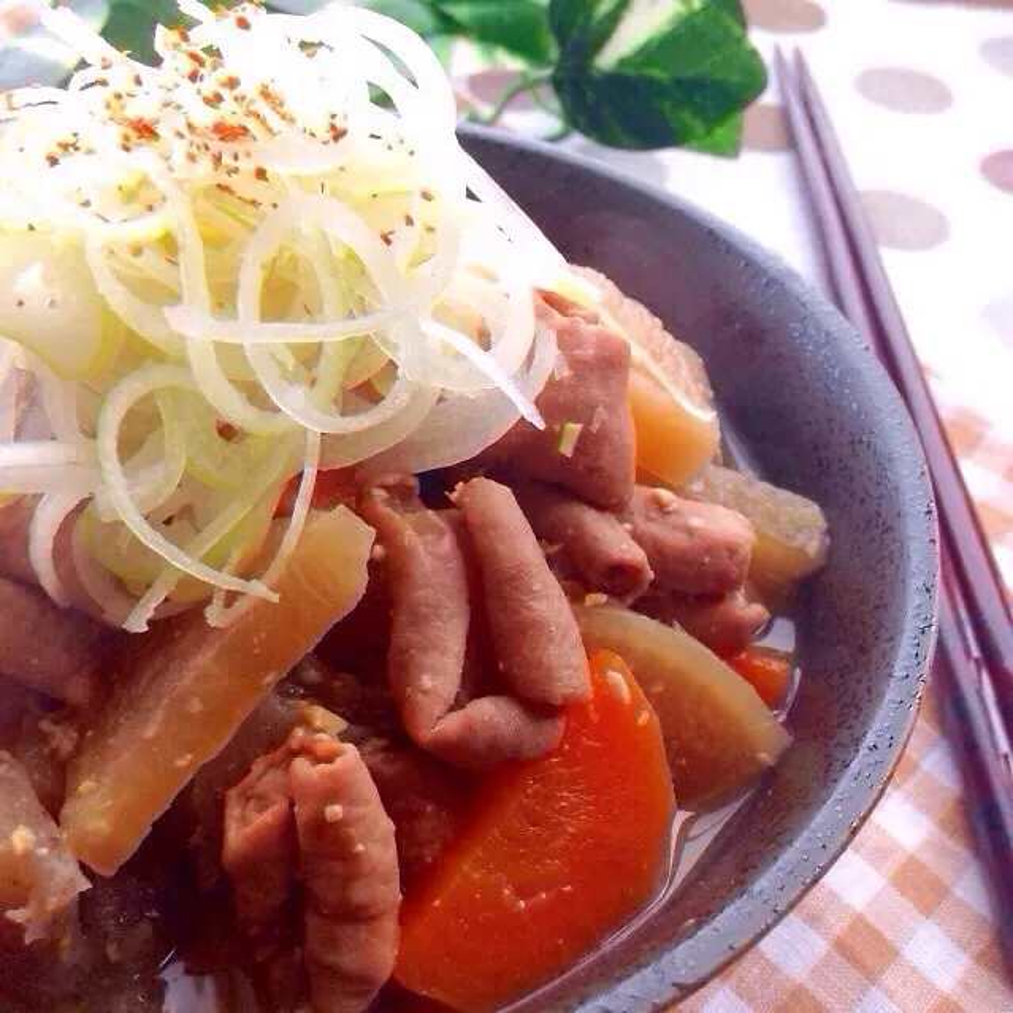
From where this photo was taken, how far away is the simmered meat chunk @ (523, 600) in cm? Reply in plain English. Approximately 23.5 cm.
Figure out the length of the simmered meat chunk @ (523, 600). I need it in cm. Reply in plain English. I'd guess 3.2 cm.
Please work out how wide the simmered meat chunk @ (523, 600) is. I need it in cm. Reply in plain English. Probably around 1.1 cm.
